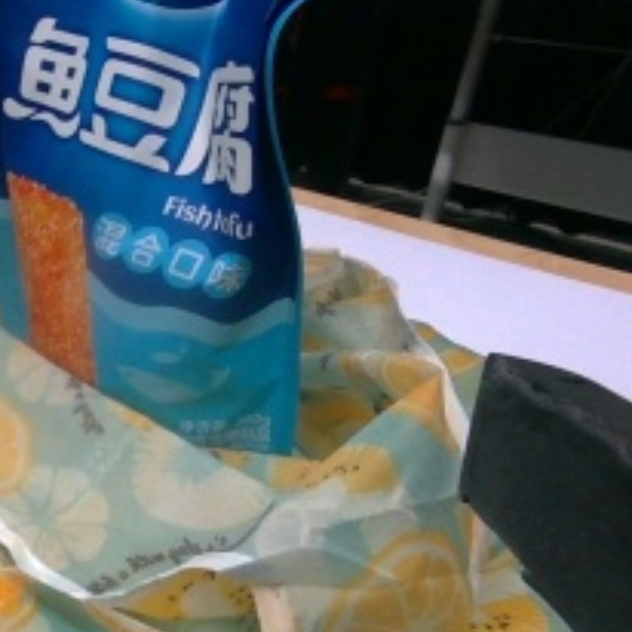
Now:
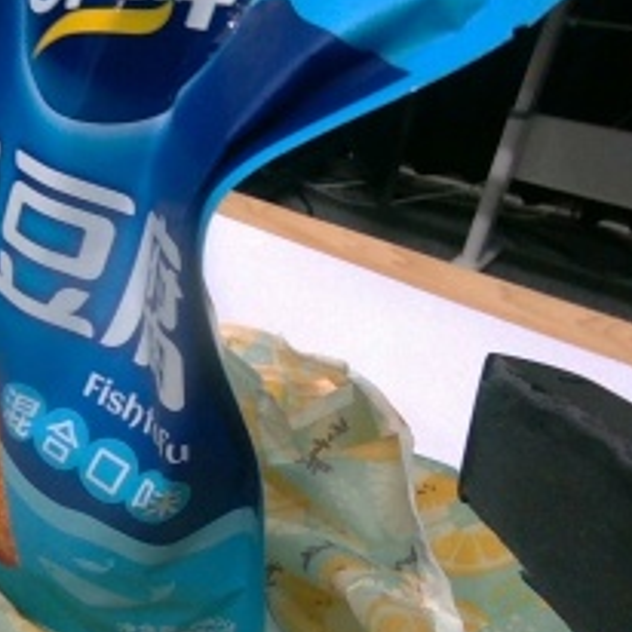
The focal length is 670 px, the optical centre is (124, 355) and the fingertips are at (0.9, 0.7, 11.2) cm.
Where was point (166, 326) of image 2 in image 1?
[237, 131]
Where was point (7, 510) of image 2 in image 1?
[91, 332]
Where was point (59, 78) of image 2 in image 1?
out of view
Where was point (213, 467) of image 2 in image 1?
[266, 251]
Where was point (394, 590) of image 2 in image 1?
[397, 353]
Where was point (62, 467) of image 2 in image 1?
[148, 270]
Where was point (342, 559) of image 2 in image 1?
[353, 351]
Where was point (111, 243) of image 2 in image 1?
[183, 99]
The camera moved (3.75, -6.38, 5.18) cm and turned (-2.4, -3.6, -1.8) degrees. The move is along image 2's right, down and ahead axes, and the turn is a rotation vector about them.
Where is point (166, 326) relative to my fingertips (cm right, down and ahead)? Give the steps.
In image 1: (237, 131)
Lens distortion: small
Corrected for the turn = (237, 131) rotated by (2.4, 3.6, 1.8) degrees = (291, 101)
Parallax in y = 101 - 326 = -225 px
Pixels from centre = 101 - 355 = -254 px
Depth = (focal length × move down - pixels from centre × move ahead) / parallax = (670 × (-6.38) - (-254) × 5.18) / (-225) = (-4274.6 - (-1315.72)) / (-225) = -2958.88 / (-225) = 13.2 cm
Right of the camera = (x - centre x) × depth / focal length = (166 - 124) × 13.2 / 670 = 0.8 cm
Down from the camera = (y - centre y) × depth / focal length = (326 - 355) × 13.2 / 670 = -0.6 cm
Offset = (right, down, depth) - fingertips = (0.8, -0.6, 13.2) - (0.9, 0.7, 11.2) = (-0.1, -1.3, 2.0) cm
Between the fingers? no
